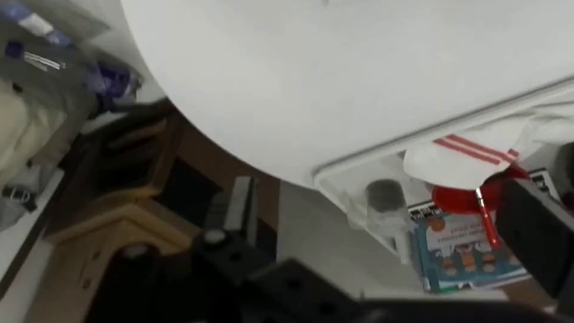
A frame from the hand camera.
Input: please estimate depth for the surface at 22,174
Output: 34.2 in
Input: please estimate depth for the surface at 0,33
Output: 29.0 in
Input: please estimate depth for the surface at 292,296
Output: 3.5 in
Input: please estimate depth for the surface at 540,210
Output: 5.3 in
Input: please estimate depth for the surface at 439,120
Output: 28.4 in
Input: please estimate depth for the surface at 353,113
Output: 28.2 in
